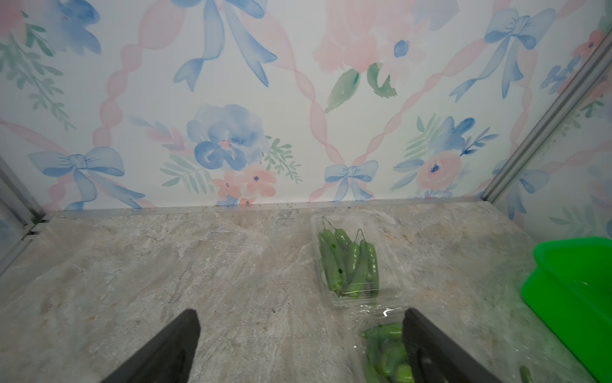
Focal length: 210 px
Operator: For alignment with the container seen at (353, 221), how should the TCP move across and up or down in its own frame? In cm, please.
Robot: Right: 12.6 cm and down: 19.5 cm.
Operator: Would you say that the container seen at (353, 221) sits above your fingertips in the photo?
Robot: Yes.
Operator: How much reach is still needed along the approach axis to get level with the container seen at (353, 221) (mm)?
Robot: Roughly 367 mm.
